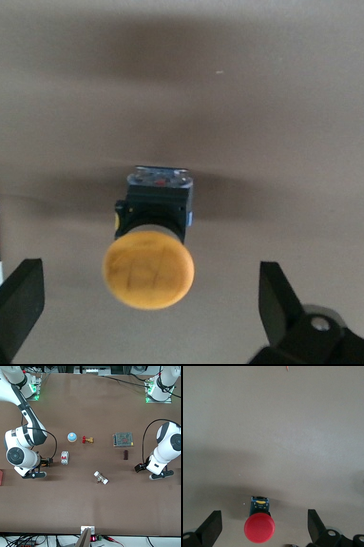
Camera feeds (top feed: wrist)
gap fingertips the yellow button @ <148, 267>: 1.3 cm
